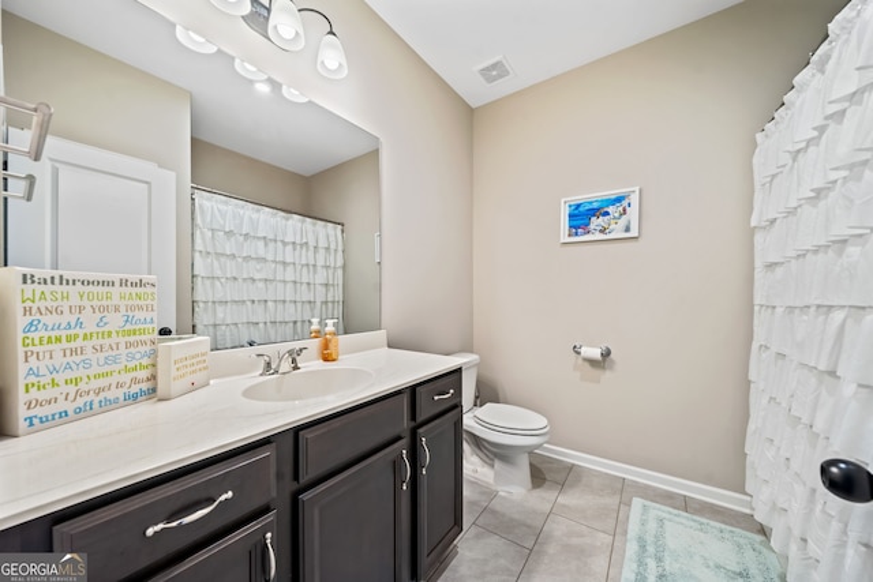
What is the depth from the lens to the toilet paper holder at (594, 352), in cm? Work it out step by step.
Edge pixels: (572, 350), (611, 353)
Real size across the line of sight: about 24.9 cm
Apparent size = sqrt((611 - 572)^2 + (353 - 350)^2) = 39 px
Focal length: about 320 px
Distance from the camera = focal length * real size / apparent size = 320 * 24.9 / 39 = 204.3 cm
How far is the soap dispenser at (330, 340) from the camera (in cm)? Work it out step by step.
Edge pixels: (329, 318), (329, 361)
Real size across the line of sight: about 19.1 cm
Apparent size = 361 - 318 = 43 px
Distance from the camera = focal length * real size / apparent size = 320 * 19.1 / 43 = 142.1 cm
